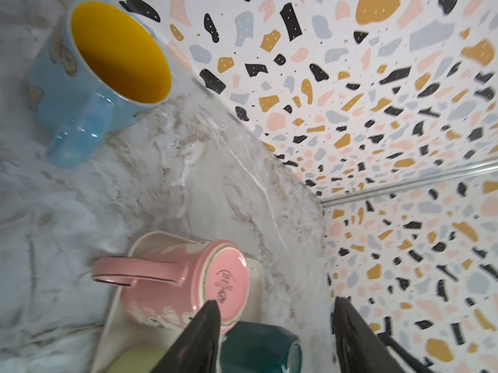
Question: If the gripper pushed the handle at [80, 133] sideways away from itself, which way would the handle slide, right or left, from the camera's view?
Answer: left

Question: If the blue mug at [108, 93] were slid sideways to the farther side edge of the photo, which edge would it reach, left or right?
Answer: right

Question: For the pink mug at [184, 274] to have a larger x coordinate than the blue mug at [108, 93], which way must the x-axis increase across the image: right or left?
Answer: right

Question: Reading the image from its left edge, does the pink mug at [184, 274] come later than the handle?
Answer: yes

